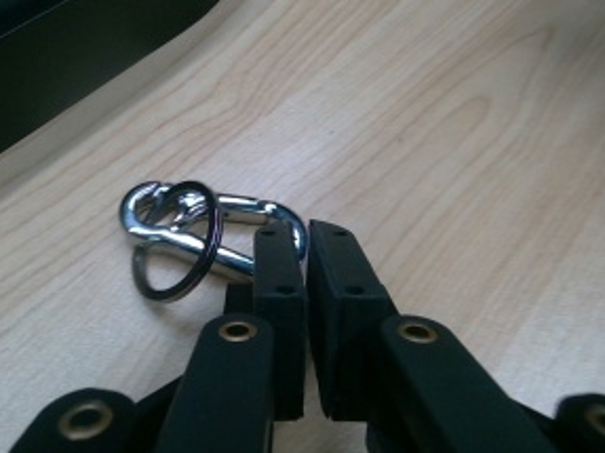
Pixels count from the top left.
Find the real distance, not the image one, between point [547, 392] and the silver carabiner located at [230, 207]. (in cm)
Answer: About 8.3 cm.
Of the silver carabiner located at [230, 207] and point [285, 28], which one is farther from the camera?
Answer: Point [285, 28].
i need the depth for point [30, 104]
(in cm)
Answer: The depth is 12.2 cm.
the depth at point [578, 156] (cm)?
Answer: I'd say 14.5 cm.
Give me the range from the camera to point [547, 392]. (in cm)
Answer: The camera is 10.8 cm from point [547, 392].
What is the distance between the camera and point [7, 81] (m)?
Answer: Depth: 0.113 m.
